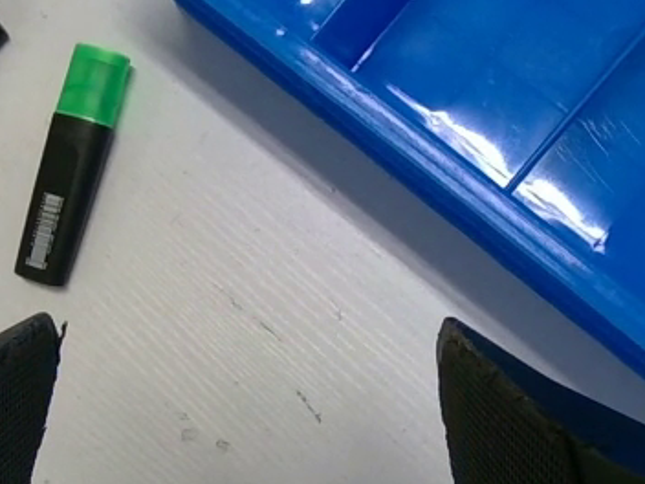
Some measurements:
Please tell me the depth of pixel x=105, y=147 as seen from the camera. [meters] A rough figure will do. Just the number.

0.31

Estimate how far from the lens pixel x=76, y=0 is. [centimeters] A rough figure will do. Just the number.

32

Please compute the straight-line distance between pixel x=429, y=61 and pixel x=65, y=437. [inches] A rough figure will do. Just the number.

9

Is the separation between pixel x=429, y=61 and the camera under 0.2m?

No.

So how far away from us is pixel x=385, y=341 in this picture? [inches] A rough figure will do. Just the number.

11

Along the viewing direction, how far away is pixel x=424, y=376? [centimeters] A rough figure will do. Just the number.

29

